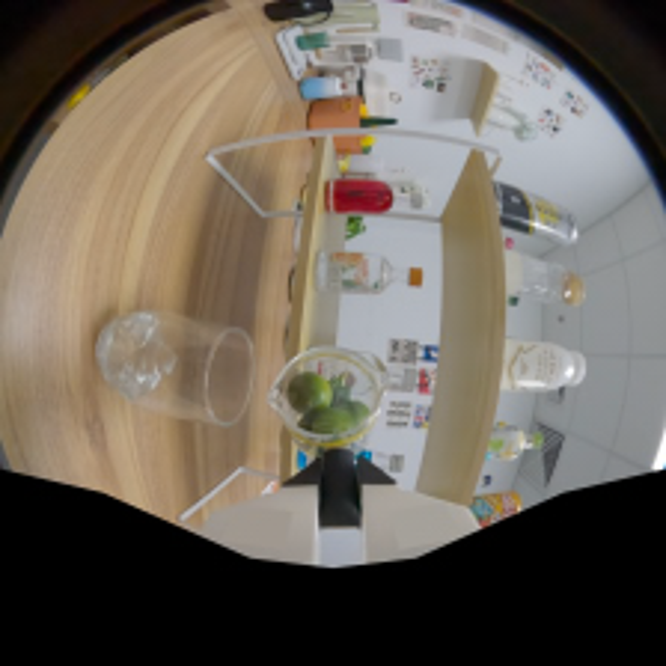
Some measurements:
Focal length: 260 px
For my depth test, please say which of the spot at pixel (197, 269) and the spot at pixel (536, 298) is the farther object.
Answer: the spot at pixel (197, 269)
Which one's nearer, the spot at pixel (438, 492) or the spot at pixel (495, 310)?
Answer: the spot at pixel (495, 310)
Which is nearer to the camera, would you say: the spot at pixel (512, 408) or the spot at pixel (509, 188)?
Answer: the spot at pixel (509, 188)
Camera-to-spot at pixel (408, 471) range?
Answer: 76.2 inches
What is the Euclidean distance between the spot at pixel (495, 310) and the spot at pixel (536, 298)?
Answer: 3.4 inches
